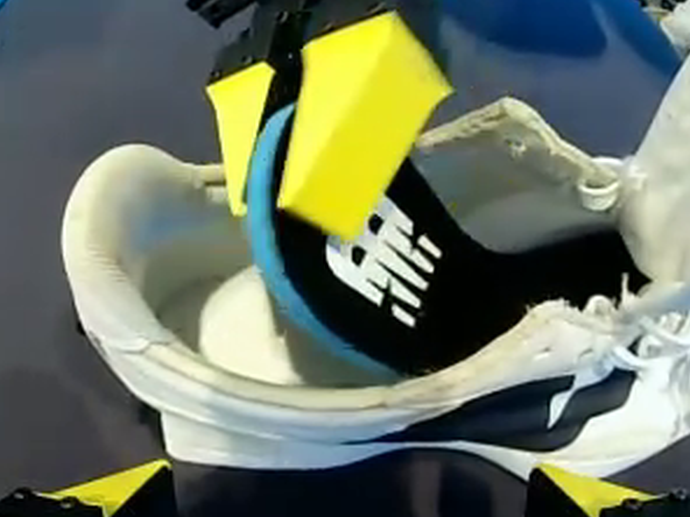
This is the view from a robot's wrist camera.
**Question:** What is the distance between the camera and the point at (1, 280)?
**Answer:** About 216 millimetres

**Question:** camera distance: the point at (259, 152) less than the point at (588, 425)? Reply YES or NO.
**Answer:** YES

**Question:** I'm checking: the shoe at (194, 378) further than 160 millimetres from the camera? Reply YES or NO.
**Answer:** NO

